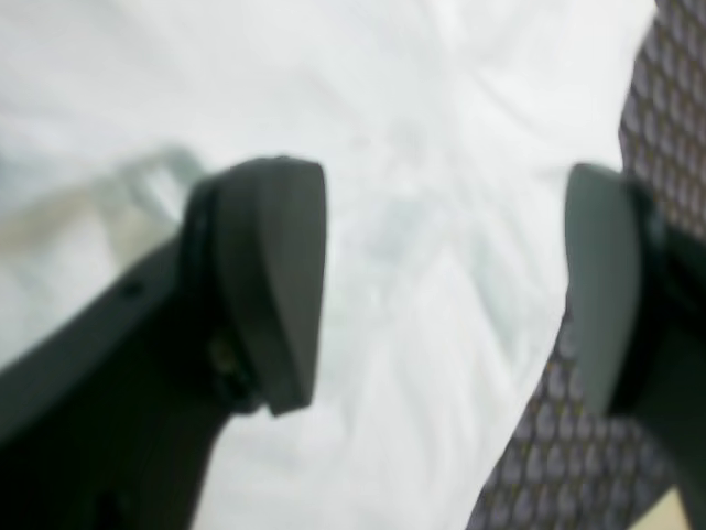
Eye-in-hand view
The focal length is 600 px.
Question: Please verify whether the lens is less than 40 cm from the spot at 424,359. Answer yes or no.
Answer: Yes.

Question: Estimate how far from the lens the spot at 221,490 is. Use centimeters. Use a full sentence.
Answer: The range from the camera to the spot at 221,490 is 24.0 cm.

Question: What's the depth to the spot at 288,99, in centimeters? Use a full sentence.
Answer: The spot at 288,99 appears at a camera distance of 22.3 cm.

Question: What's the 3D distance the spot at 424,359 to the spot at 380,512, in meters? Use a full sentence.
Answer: The straight-line distance between the spot at 424,359 and the spot at 380,512 is 0.078 m.

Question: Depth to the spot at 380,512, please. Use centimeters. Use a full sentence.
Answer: The spot at 380,512 is at a depth of 29.9 cm.

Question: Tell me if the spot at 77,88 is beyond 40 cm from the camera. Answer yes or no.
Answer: No.

